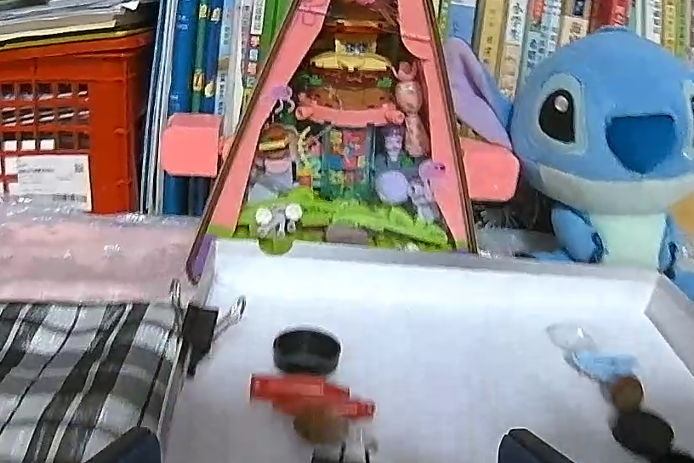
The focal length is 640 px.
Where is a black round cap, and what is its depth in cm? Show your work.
Pixel: (309, 350)
Edge pixels: (272, 348), (339, 354)
Size in pixels = √((339 − 272)² + (354 − 348)²) = 67 px
Real size ≈ 3.3 cm
Depth = focal length × real size / size in pixels = 640 × 3.3 / 67 = 31.5 cm
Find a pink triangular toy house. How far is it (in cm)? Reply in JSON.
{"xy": [338, 88], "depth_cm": 35.4}
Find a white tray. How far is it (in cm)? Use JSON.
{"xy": [423, 282], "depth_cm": 37.1}
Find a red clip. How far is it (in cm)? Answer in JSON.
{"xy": [310, 396], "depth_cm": 27.8}
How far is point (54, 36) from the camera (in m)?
0.371
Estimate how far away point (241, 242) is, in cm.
36.4
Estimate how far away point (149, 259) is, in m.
0.392
